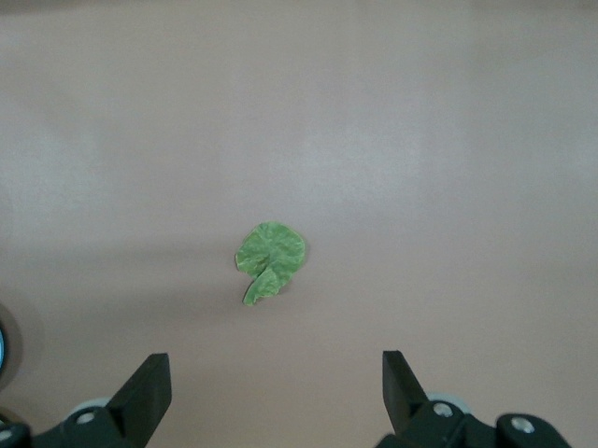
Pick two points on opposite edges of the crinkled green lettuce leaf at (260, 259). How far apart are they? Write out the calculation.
True size ≈ 10.0 cm
Opposite edges: (241, 244), (288, 281)
Apparent size = √((288 − 241)² + (281 − 244)²) = 60 px
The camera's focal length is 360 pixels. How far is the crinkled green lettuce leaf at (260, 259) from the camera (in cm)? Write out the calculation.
Depth = focal length × true size ÷ apparent size = 360 × 10.0 ÷ 60 = 60.0 cm
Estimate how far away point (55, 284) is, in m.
0.606
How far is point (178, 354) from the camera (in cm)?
61.9
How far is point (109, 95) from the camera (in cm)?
58.8
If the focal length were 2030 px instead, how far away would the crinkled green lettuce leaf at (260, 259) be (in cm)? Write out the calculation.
Depth = focal length × true size ÷ apparent size = 2030 × 10.0 ÷ 60 = 338.3 cm
